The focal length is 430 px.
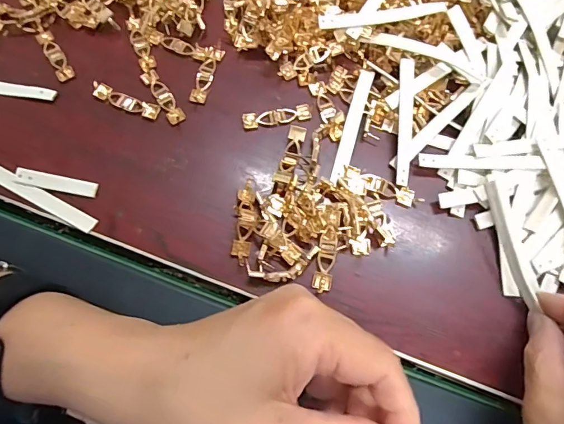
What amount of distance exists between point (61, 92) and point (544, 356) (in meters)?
0.356

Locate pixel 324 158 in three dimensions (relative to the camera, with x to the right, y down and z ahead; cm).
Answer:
(3.0, -4.0, 30.7)

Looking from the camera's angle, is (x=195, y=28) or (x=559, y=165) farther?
(x=195, y=28)

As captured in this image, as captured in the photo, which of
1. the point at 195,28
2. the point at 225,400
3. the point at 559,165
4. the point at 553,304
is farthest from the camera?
the point at 195,28

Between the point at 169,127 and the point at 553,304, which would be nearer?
the point at 553,304

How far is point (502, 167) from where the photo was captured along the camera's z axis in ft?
0.971

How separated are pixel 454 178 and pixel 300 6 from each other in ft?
0.568

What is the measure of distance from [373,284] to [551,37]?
240 millimetres

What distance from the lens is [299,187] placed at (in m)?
0.292

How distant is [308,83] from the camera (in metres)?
0.324

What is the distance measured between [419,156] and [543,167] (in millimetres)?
82

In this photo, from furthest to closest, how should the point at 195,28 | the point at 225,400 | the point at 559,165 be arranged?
1. the point at 195,28
2. the point at 559,165
3. the point at 225,400

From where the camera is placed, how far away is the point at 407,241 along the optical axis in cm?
29.2

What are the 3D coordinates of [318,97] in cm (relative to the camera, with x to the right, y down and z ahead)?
(2.8, -8.7, 32.1)

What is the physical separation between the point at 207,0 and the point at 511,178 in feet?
0.890

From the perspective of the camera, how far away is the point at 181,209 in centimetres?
29.2

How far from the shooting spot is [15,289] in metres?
0.208

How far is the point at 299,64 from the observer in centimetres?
32.4

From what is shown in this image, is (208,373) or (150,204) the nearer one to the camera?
(208,373)

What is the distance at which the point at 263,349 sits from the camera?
0.175 m

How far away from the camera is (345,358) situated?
183 mm

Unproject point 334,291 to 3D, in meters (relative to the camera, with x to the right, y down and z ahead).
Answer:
(0.033, 0.049, 0.279)
